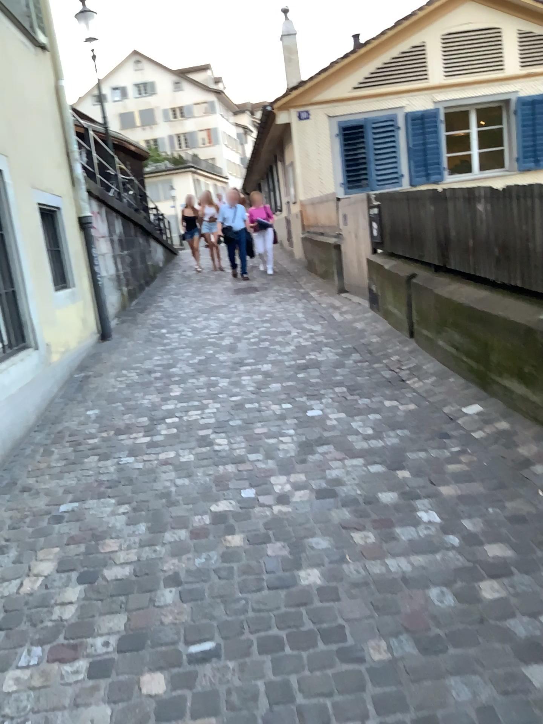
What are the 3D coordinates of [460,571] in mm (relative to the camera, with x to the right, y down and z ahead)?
(688, 783, 2178)

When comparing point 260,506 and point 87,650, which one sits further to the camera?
point 260,506

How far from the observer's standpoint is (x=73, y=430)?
13.3 feet

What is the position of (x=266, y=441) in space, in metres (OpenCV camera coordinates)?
(-0.03, 0.51, 3.55)

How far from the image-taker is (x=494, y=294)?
374 cm

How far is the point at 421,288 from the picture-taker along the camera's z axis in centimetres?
469

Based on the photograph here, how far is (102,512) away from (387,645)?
153cm

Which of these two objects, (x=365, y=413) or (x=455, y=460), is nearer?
(x=455, y=460)

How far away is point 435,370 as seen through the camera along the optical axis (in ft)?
14.4

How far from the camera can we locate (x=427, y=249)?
484 centimetres

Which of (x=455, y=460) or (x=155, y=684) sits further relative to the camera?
(x=455, y=460)

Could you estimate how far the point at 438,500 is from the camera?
106 inches

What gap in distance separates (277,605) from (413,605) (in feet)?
1.50

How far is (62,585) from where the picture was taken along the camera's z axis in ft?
7.55

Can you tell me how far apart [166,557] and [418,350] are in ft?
10.2

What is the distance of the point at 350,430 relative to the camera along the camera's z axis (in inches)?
141

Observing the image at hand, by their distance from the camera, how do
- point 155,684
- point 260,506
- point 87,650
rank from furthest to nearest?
point 260,506 > point 87,650 > point 155,684

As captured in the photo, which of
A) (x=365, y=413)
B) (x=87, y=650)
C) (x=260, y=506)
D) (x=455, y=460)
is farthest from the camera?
(x=365, y=413)

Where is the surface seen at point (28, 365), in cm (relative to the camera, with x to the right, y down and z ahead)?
(-179, 8, 447)

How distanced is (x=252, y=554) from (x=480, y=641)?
90 centimetres

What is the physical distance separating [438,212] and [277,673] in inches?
140

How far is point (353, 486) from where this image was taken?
2891mm

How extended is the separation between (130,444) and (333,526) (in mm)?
1612
